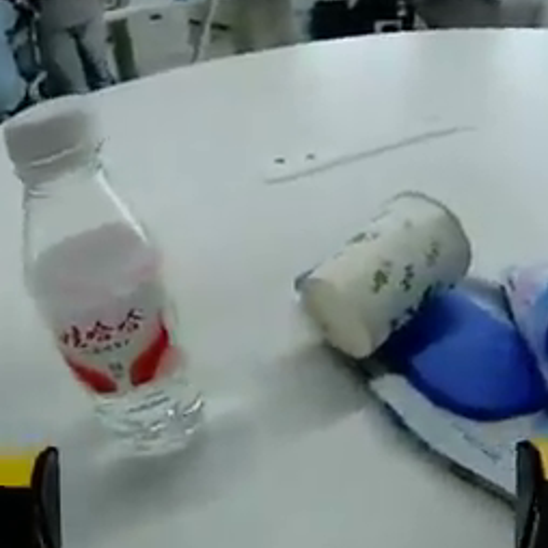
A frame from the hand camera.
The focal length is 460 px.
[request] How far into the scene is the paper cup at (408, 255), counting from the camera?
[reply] Approx. 22.8 cm.
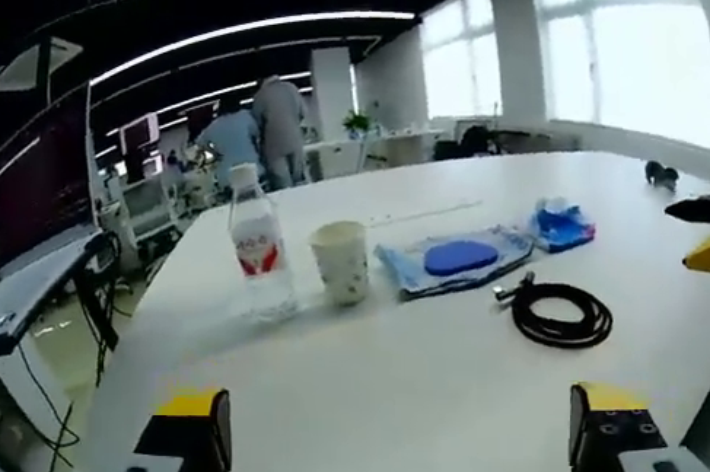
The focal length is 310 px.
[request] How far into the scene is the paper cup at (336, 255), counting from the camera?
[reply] Approx. 31.9 cm.
